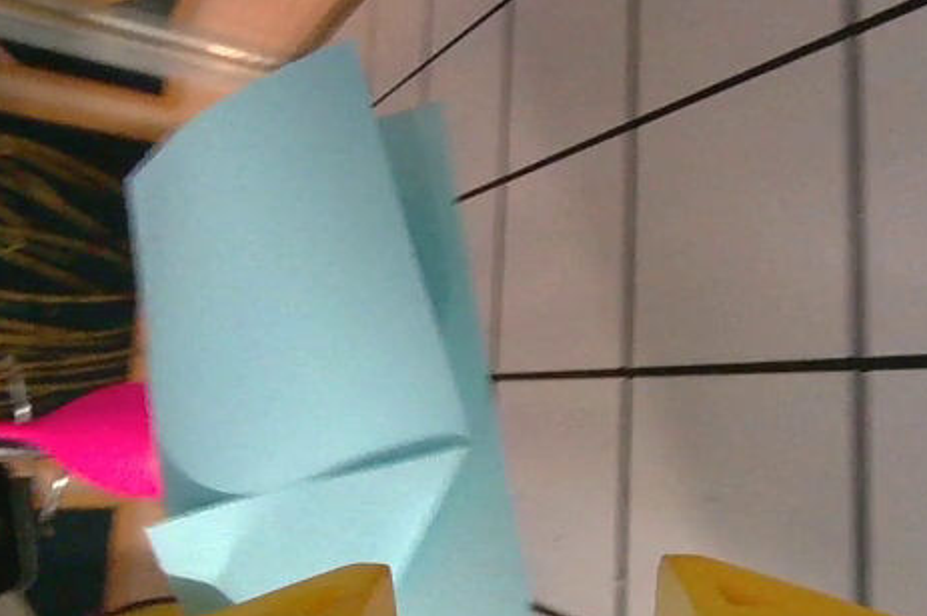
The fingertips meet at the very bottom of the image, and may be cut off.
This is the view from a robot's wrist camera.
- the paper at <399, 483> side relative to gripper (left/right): left
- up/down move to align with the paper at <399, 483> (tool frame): 5.2 cm down
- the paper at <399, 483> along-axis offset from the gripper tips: 8.6 cm
